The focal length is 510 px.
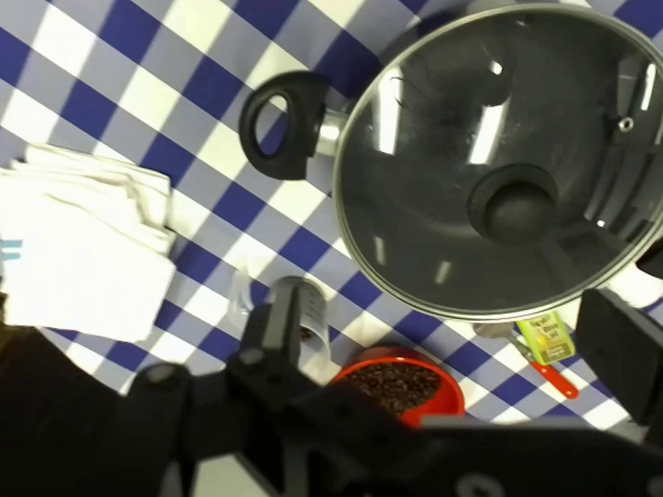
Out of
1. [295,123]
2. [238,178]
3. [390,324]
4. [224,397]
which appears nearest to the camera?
[224,397]

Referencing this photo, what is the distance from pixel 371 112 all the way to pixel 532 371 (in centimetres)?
40.7

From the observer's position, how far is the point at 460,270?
458 mm

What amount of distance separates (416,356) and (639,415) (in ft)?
1.440

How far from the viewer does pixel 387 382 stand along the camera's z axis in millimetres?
599

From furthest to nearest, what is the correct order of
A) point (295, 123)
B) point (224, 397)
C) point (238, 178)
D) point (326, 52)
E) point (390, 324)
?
1. point (390, 324)
2. point (238, 178)
3. point (326, 52)
4. point (295, 123)
5. point (224, 397)

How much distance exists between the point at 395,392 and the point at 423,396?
35 mm

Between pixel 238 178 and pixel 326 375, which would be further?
pixel 326 375

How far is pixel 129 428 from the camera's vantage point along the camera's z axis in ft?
0.304

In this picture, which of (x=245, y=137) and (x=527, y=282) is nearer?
(x=245, y=137)

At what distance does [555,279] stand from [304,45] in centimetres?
29.3

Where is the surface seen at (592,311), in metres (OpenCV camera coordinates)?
(0.078, 0.019, 0.151)

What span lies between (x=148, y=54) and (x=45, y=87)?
10.4 centimetres

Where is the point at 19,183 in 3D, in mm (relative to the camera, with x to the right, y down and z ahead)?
(-296, -61, 488)

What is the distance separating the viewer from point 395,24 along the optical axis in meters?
0.409

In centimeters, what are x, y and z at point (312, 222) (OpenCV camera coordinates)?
(-1.9, -2.6, 51.5)

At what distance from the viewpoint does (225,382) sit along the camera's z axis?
11.4 centimetres

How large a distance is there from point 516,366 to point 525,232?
32.4 centimetres

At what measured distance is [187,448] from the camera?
0.101 meters

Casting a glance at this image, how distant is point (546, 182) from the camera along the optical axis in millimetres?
327

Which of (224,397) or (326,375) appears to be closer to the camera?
(224,397)

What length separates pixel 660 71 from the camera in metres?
0.322

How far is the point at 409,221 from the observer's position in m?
0.460
